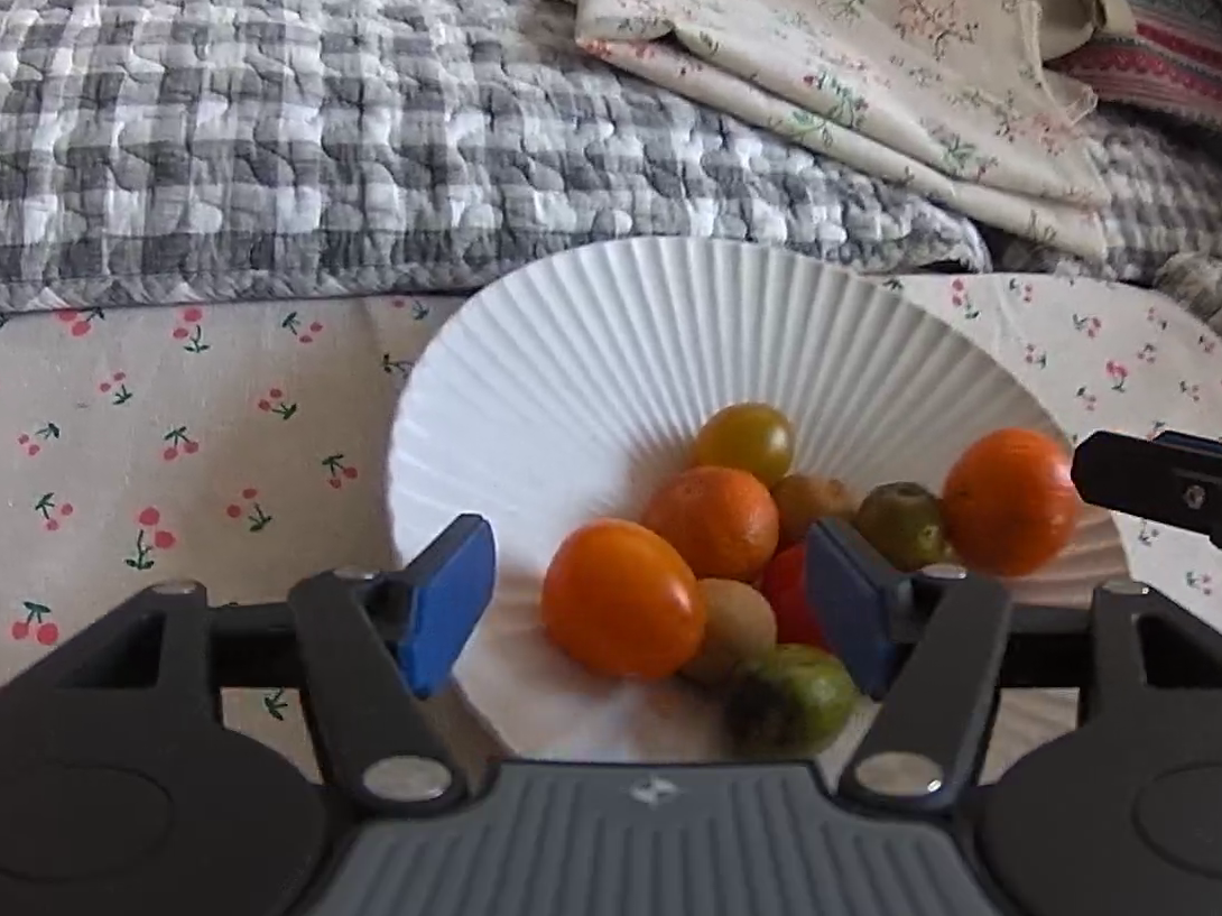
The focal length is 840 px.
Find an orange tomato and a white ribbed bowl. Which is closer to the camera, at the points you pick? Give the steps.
Orange tomato: at (621, 608), depth ≈ 17.2 cm
White ribbed bowl: at (572, 379), depth ≈ 24.4 cm
Depths: 17.2 < 24.4
Answer: orange tomato
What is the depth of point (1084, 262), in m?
0.415
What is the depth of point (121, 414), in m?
0.216
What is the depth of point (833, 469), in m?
0.266
